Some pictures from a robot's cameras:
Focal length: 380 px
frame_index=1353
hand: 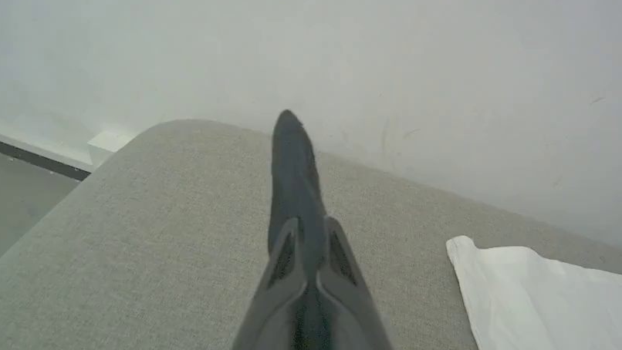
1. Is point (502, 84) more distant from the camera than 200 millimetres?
Yes
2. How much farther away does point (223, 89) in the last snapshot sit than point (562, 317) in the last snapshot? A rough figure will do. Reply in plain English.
Point (223, 89) in the last snapshot is farther by 290 millimetres.
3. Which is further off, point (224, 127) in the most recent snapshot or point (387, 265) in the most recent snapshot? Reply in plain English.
Point (224, 127) in the most recent snapshot.
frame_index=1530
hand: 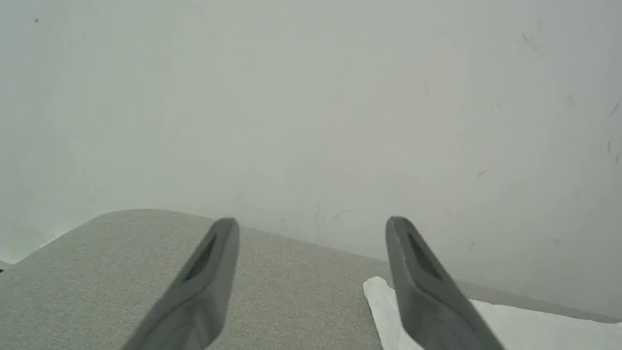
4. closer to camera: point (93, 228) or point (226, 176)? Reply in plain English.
Point (93, 228) is closest.
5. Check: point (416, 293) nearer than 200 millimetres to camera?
Yes
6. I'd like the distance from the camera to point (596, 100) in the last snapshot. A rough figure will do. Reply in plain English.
About 509 millimetres from the camera.
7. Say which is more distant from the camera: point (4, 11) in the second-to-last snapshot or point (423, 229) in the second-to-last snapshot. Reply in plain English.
Point (4, 11) in the second-to-last snapshot is the farther one.
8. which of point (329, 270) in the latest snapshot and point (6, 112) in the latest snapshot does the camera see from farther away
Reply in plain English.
Point (6, 112) in the latest snapshot, I'd say.
